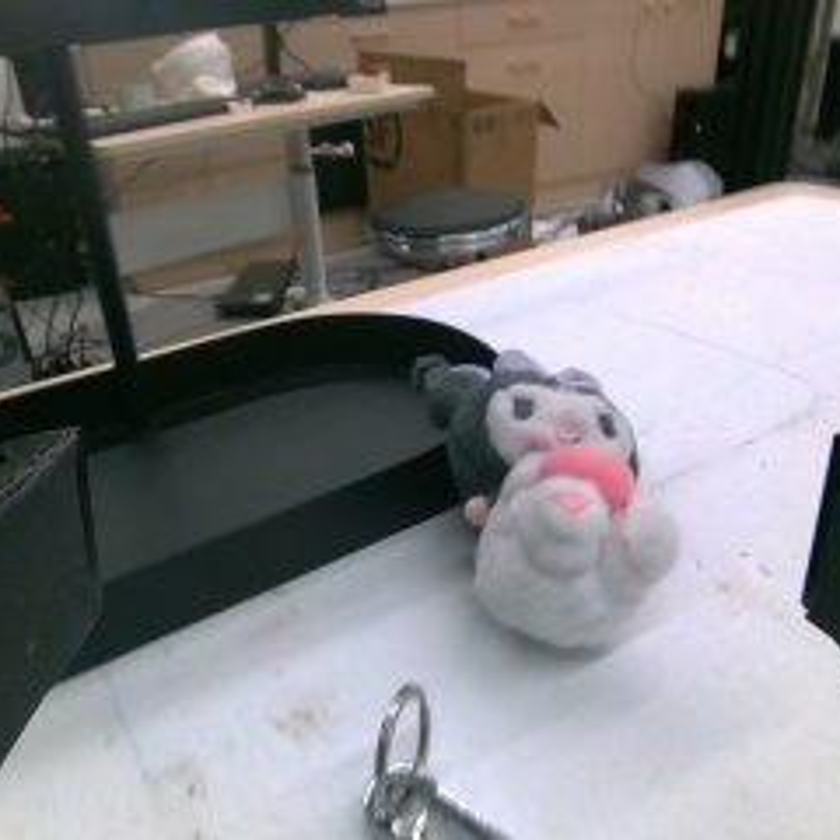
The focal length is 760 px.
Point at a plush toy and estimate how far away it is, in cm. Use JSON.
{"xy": [579, 540], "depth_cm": 19.9}
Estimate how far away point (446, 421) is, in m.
0.280
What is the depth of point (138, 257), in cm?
175.7
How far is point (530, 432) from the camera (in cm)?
24.1
